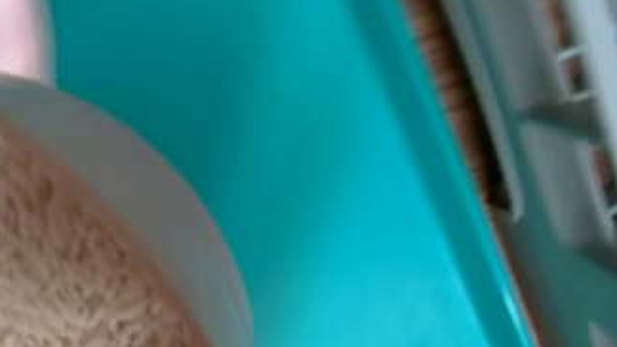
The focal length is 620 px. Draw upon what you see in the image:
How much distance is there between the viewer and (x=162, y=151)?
0.807 feet

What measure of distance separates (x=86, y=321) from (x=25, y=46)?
134mm

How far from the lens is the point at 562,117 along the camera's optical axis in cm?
19.6

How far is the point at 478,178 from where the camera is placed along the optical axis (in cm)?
26.9

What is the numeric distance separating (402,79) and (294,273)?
0.307ft

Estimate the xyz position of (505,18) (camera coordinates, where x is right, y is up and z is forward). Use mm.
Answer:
(59, 47, 196)

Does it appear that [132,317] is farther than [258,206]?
No

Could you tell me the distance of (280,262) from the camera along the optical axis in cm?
26.6

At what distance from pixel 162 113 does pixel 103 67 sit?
0.028 meters

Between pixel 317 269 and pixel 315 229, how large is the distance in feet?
0.061

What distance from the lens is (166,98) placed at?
24.1 cm

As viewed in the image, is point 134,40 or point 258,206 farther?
point 258,206

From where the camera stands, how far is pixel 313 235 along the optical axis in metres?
0.266

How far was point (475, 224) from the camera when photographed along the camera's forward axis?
26.2 centimetres

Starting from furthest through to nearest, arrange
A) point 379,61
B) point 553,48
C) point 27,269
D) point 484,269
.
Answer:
1. point 484,269
2. point 379,61
3. point 553,48
4. point 27,269

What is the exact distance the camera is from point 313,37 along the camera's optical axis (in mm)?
244

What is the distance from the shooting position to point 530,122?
0.683 ft

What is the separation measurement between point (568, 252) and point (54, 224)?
0.179 meters

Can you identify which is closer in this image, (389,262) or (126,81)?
(126,81)

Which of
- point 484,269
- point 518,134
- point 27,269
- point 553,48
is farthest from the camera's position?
point 484,269

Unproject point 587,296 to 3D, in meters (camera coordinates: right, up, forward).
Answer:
(0.099, -0.044, 0.228)

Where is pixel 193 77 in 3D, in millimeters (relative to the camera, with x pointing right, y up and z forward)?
(-45, 37, 240)

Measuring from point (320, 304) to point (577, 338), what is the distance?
105 millimetres
